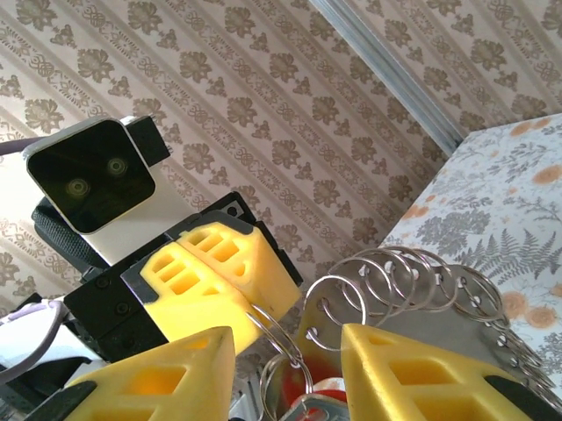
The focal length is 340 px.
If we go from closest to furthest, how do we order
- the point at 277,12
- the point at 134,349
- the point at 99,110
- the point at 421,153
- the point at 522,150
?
the point at 134,349, the point at 522,150, the point at 99,110, the point at 277,12, the point at 421,153

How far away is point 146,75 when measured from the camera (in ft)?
2.327

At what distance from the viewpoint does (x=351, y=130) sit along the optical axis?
32.48 inches

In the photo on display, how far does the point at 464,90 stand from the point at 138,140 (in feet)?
2.529

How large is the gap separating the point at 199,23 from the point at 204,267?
0.749 meters

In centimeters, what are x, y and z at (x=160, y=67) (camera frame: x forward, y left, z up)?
(71.5, 25.9, 29.9)

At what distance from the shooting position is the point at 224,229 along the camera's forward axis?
14.9 cm

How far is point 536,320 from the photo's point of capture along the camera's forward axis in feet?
1.270

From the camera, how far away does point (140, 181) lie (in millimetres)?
169

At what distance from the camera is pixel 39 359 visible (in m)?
0.365

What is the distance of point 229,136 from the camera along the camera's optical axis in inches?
29.84

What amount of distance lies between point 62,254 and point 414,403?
0.854 feet

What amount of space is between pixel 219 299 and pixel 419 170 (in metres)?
0.860

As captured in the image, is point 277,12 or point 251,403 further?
point 277,12

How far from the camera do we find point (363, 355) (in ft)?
0.237

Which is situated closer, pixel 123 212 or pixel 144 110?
pixel 123 212

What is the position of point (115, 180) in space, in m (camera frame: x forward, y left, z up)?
(0.162, 0.080, 0.014)

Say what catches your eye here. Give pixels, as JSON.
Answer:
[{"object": "blurred glossy red key", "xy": [302, 387]}]
